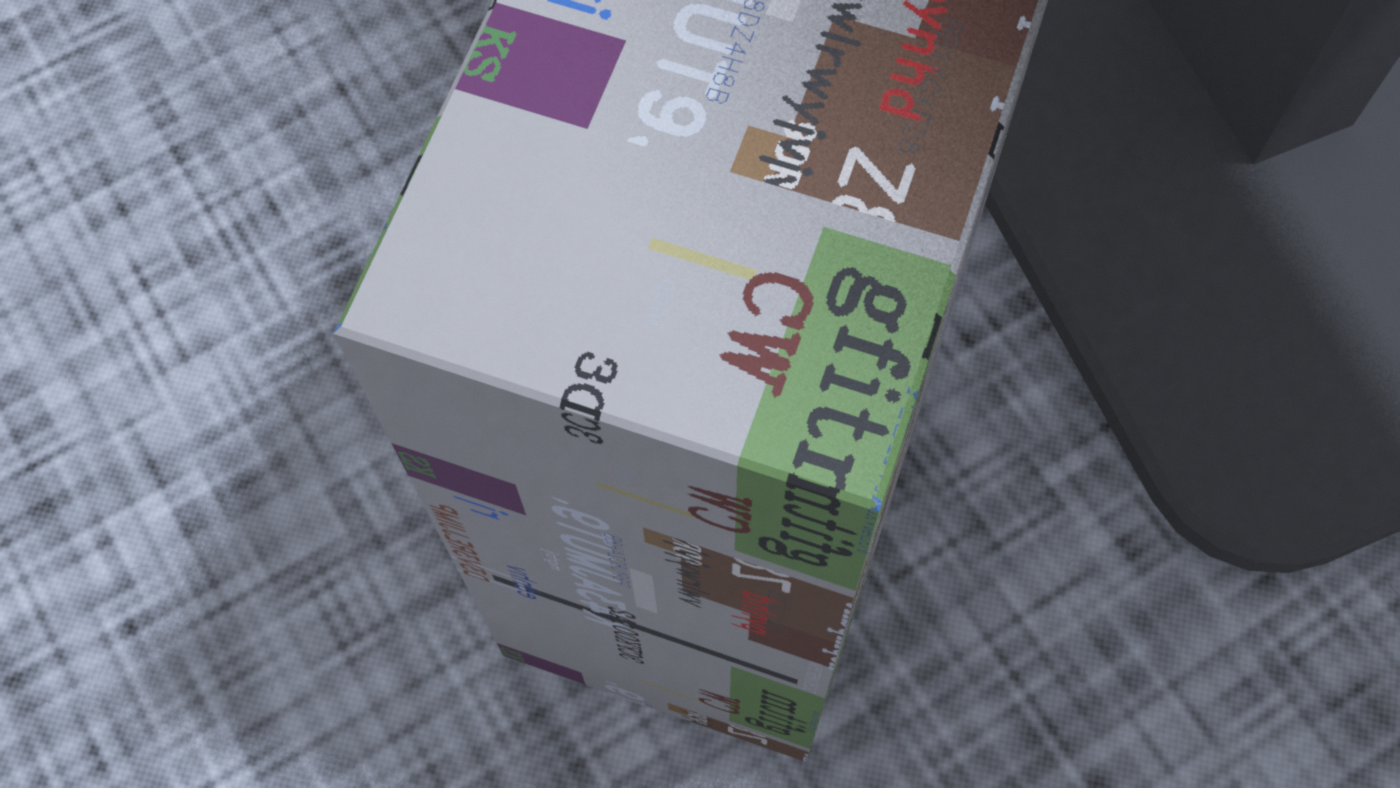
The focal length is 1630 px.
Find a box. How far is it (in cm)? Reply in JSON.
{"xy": [683, 324], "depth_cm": 17.9}
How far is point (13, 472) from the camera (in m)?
0.34
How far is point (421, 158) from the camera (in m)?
0.19
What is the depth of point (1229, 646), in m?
0.32
